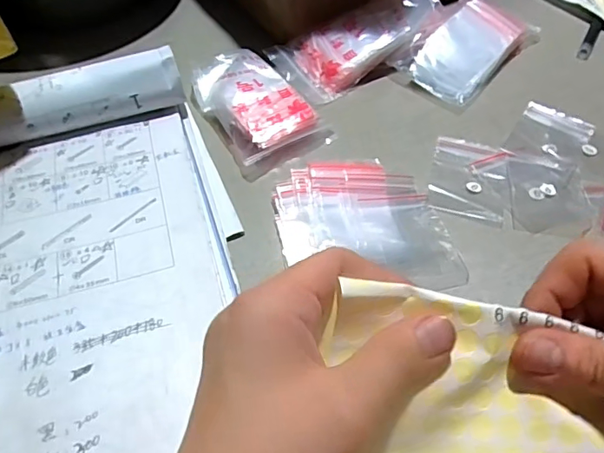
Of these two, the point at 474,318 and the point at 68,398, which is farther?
the point at 68,398

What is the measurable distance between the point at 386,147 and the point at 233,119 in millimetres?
112

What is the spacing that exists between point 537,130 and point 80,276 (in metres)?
0.325

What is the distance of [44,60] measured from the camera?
439 millimetres

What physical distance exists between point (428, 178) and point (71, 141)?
0.822ft

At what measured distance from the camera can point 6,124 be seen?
0.336 m

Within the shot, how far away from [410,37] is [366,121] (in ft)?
0.291

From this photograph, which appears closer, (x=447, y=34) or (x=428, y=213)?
(x=428, y=213)

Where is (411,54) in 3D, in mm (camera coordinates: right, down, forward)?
(89, -140, 402)

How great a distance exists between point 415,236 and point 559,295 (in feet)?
0.339

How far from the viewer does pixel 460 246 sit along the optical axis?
0.998 feet

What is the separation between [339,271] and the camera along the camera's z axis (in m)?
0.204

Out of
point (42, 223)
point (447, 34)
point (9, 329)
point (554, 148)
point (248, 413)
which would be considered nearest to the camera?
point (248, 413)

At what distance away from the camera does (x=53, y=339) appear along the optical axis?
0.263m

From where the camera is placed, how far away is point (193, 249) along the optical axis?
0.295 meters

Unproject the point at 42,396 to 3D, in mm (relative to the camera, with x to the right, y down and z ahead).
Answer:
(-129, 84, 246)

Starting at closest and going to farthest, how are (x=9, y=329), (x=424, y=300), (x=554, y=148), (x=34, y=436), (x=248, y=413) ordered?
(x=248, y=413) → (x=424, y=300) → (x=34, y=436) → (x=9, y=329) → (x=554, y=148)

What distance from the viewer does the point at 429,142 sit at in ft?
1.184

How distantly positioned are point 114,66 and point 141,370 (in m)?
0.216

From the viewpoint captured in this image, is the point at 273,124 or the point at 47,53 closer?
the point at 273,124

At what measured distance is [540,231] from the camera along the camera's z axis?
0.312 meters

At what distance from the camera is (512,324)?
8.34 inches

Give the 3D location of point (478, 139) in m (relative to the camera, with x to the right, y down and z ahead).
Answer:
(0.129, -0.064, 0.363)
